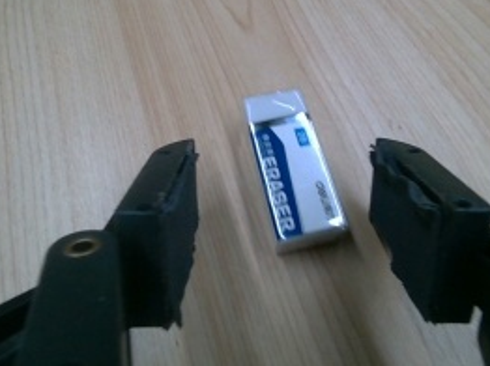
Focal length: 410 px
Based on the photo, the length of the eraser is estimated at 4 centimeters.
